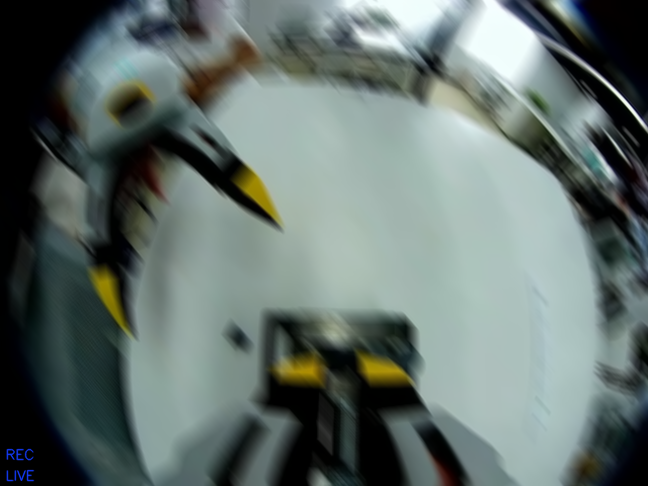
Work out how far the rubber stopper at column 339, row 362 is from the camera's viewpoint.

Approximately 11.4 cm.

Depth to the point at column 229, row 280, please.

Approximately 19.2 cm.

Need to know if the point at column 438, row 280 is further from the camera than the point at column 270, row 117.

No.

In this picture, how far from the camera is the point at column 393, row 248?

Approximately 23.1 cm.

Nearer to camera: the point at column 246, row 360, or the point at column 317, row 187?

The point at column 246, row 360.

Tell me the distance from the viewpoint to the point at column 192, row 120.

Approximately 11.3 cm.

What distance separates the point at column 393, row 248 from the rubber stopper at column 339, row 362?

Approximately 14.9 cm.

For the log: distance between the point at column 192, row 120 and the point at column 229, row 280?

Approximately 15.2 cm.

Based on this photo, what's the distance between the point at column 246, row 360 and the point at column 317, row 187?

Approximately 20.3 cm.

